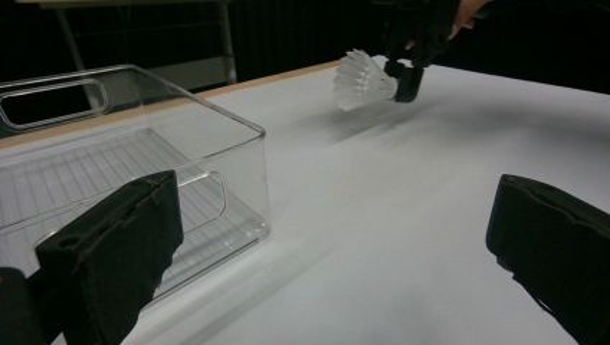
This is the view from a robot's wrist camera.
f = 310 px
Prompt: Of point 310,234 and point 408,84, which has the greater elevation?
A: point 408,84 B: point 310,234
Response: A

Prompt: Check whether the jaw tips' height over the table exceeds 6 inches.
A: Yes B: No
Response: B

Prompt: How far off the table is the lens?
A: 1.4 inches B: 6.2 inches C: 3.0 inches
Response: B

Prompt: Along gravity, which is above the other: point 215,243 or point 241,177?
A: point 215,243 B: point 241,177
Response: B

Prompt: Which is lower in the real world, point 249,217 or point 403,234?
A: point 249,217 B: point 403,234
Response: B

